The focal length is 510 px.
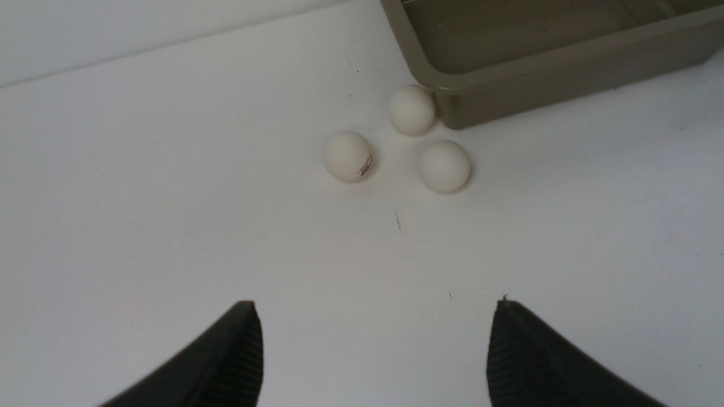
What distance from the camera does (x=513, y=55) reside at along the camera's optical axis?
476 mm

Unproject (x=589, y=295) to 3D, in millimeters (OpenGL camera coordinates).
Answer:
(158, -61, -360)

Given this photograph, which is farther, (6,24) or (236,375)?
(6,24)

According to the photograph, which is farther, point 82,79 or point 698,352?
point 82,79

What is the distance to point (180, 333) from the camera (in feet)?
1.217

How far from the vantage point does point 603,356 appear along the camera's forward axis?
340mm

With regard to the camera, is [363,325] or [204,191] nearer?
[363,325]

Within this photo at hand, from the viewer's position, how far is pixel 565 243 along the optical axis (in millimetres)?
381

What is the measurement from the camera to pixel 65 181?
0.448 meters

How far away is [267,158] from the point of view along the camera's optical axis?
0.443 m

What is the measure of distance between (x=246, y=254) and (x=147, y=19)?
268 millimetres

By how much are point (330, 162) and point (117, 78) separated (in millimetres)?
257

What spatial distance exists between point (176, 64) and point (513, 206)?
0.352 m

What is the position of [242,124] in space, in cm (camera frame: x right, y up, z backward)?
(-11.1, 7.8, -46.5)

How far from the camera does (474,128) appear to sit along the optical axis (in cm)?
44.1

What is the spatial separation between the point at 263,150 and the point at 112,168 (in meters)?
0.134

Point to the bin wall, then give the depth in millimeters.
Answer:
(461, 105), 390 millimeters

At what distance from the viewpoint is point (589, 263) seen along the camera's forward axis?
0.372 metres
